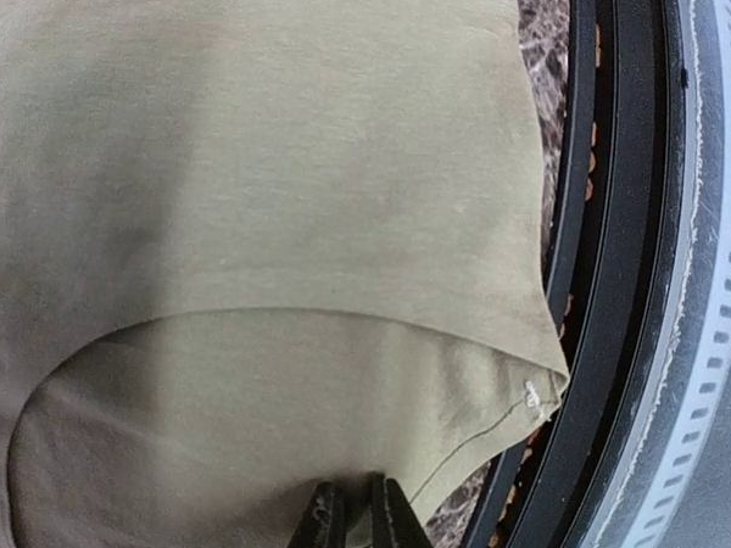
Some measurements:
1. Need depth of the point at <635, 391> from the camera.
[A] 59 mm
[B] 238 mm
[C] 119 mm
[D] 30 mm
[C]
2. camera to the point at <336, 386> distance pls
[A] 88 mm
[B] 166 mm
[A]
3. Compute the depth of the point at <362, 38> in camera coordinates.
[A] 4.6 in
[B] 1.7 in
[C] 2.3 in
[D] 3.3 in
[D]
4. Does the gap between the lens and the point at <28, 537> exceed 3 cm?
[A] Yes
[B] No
[A]
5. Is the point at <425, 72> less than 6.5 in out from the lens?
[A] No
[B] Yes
[B]
